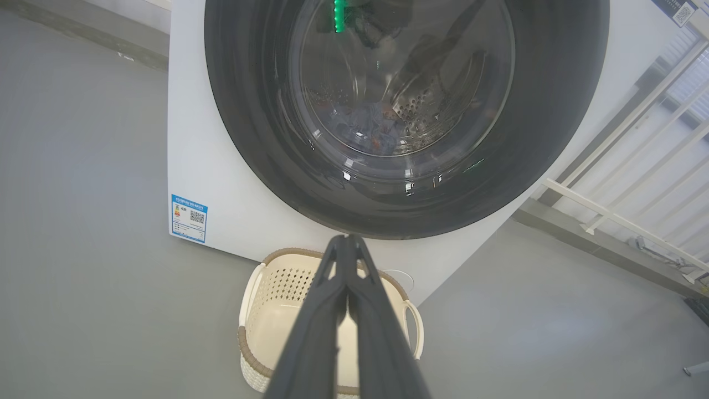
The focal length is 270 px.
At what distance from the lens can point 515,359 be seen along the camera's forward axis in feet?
2.23

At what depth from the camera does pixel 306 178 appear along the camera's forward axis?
42.0 centimetres

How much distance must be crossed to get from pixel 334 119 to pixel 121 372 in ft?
1.61

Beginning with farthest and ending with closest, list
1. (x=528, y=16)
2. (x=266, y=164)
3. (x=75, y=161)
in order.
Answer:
(x=75, y=161) > (x=266, y=164) > (x=528, y=16)

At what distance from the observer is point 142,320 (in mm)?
437

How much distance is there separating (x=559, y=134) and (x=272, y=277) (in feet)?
1.66

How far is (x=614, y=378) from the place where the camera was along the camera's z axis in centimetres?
74.8

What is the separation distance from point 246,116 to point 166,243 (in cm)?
37.5

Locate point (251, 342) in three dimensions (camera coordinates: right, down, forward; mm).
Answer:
(-178, 258, 464)

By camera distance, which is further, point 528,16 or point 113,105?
point 113,105

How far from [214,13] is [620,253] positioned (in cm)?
204.3

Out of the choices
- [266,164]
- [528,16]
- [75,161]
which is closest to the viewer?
[528,16]

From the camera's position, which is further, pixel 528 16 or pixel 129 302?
pixel 129 302

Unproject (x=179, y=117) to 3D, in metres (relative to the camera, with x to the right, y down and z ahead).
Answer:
(-0.274, -0.119, 0.416)

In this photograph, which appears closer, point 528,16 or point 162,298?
point 528,16

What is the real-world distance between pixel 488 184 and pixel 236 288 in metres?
0.51

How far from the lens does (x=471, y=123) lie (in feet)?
1.31

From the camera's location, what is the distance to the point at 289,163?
0.41 meters

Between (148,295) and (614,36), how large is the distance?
80.2 centimetres

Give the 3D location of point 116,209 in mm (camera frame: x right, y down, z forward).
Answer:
(-521, 36, 573)

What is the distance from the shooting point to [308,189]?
16.78 inches

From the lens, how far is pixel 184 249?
566 mm

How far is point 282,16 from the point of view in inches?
13.14
